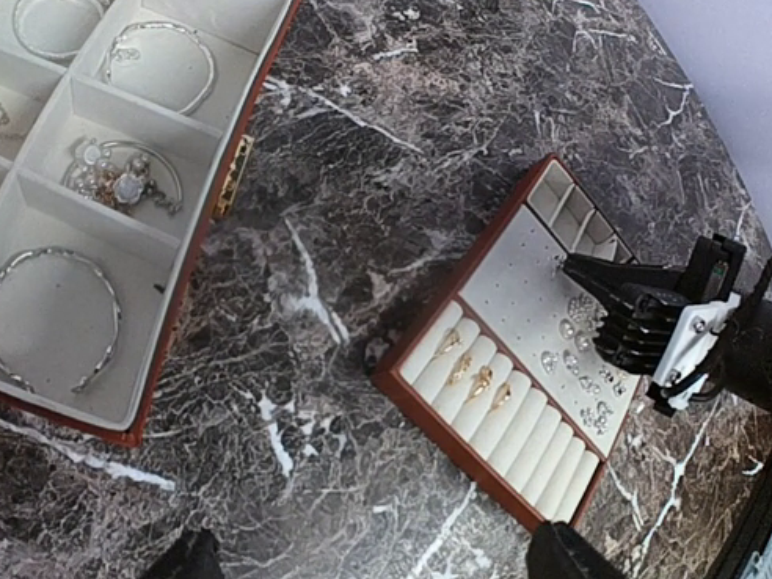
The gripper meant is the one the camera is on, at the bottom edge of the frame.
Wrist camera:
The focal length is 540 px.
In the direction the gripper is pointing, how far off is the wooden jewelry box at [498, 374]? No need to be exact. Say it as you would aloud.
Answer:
seventeen centimetres
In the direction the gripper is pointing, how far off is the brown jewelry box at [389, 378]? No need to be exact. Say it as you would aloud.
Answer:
fifteen centimetres
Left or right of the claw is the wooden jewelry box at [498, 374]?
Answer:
right
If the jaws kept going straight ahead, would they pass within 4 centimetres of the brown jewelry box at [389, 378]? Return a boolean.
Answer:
false
